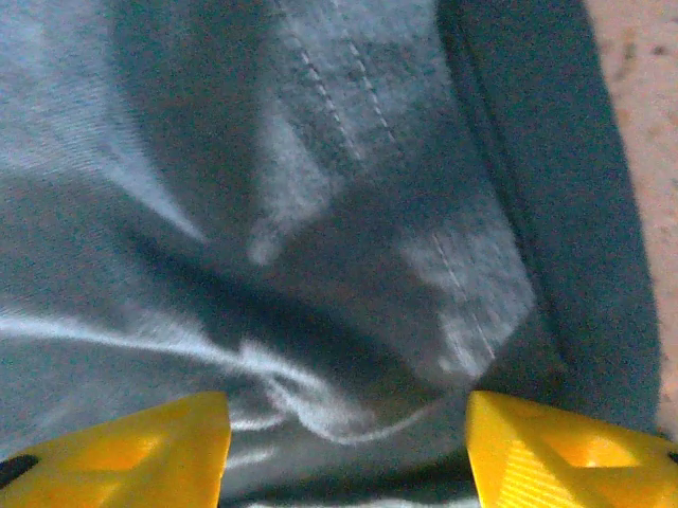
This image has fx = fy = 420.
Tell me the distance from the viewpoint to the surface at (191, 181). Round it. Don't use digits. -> eight centimetres
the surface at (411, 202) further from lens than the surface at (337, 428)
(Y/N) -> N
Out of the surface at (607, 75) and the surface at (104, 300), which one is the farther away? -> the surface at (104, 300)
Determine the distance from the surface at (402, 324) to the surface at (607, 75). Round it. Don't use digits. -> six centimetres
